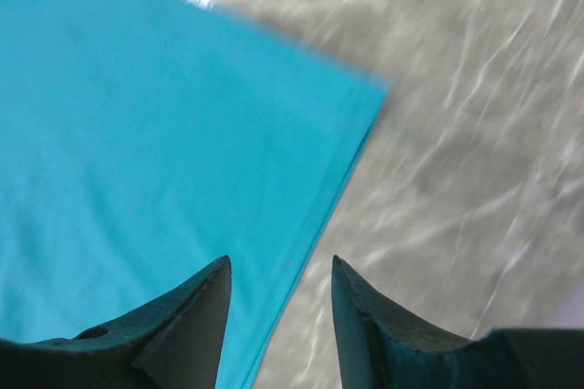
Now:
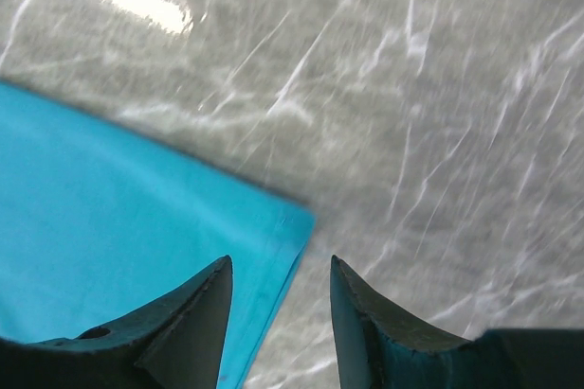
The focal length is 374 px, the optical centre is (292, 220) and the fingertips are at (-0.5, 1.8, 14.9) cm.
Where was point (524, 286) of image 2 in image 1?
[572, 176]
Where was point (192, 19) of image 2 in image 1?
out of view
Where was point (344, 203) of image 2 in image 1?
[410, 85]
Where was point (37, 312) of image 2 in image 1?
[126, 196]
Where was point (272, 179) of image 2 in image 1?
[346, 61]
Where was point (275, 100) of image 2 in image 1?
out of view
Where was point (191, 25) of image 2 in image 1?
out of view
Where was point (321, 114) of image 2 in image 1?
out of view
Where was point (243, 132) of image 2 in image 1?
[321, 17]
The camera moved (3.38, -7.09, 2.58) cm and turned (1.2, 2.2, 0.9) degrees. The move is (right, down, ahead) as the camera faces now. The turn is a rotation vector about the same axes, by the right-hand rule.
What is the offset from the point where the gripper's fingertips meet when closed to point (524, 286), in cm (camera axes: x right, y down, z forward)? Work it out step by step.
Match in image 1: (572, 176)
Lens distortion: small
Corrected for the turn = (572, 176) rotated by (-1.2, -2.2, -0.9) degrees = (549, 181)
Shift in y = 181 − 286 = -105 px
Pixels from centre = 181 − 220 = -39 px
Depth = (focal length × move down − pixels from centre × move ahead) / shift = (374 × (-7.09) − (-39) × 2.58) / (-105) = (-2651.66 − (-100.62)) / (-105) = -2551.04 / (-105) = 24.3 cm
Right of the camera ≈ 15.3 cm
Down from the camera ≈ 4.3 cm
Offset = (right, down, depth) − fingertips = (15.3, 4.3, 24.3) − (-0.5, 1.8, 14.9) = (15.8, 2.5, 9.4) cm
Between the fingers? no
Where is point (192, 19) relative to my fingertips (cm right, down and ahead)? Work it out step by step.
Match in image 1: out of view, so can't triangulate
Estimated depth ≈ 17.7 cm
Right of the camera = (x − centre x) × depth / focal length = (192 − 292) × 17.7 / 374 = -4.7 cm
Down from the camera = (y − centre y) × depth / focal length = (19 − 220) × 17.7 / 374 = -9.5 cm
Offset = (right, down, depth) − fingertips = (-4.7, -9.5, 17.7) − (-0.5, 1.8, 14.9) = (-4.2, -11.3, 2.8) cm
Between the fingers? no
